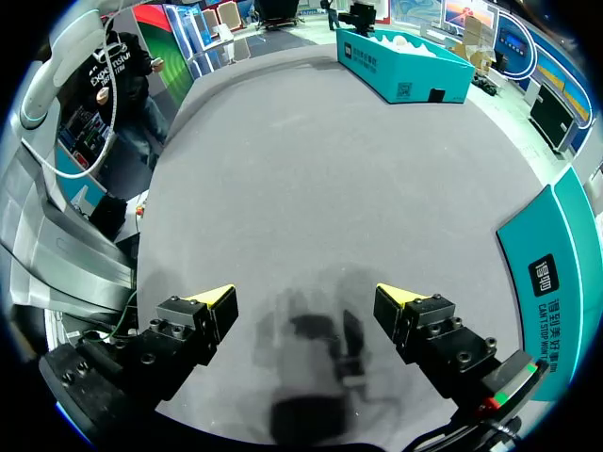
What's the range from the camera to the surface at column 244, row 121, in m? Digits only.
0.417
Give me the depth of the surface at column 429, row 87. [m] Digits only.
0.351
If I drew a straight line from the surface at column 342, row 77 to the surface at column 279, row 257, how long would it be, in m? Digits only.
0.541
Which is nearer to us in this shot, the surface at column 396, row 361 or the surface at column 342, row 77?
surface at column 396, row 361
